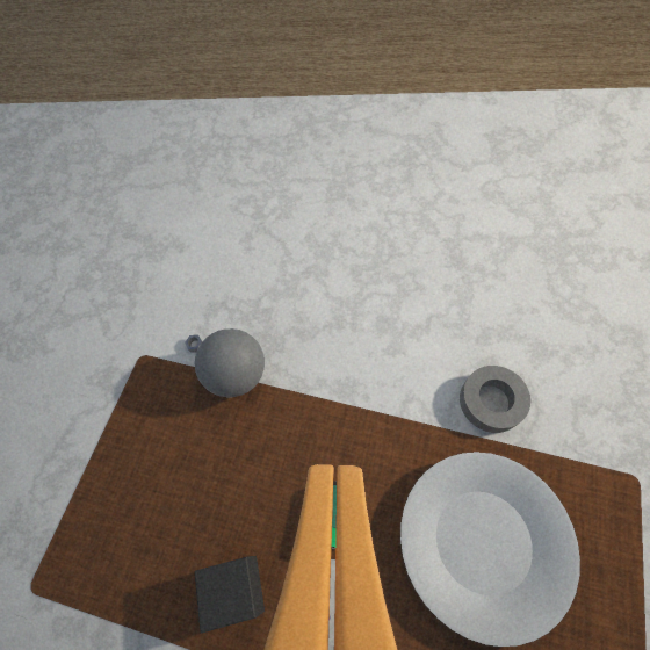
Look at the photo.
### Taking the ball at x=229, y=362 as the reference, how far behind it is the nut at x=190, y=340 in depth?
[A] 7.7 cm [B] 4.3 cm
A

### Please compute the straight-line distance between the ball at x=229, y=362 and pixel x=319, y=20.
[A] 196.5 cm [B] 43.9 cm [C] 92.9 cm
A

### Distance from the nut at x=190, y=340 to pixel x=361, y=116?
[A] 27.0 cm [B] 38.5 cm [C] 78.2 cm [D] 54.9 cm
B

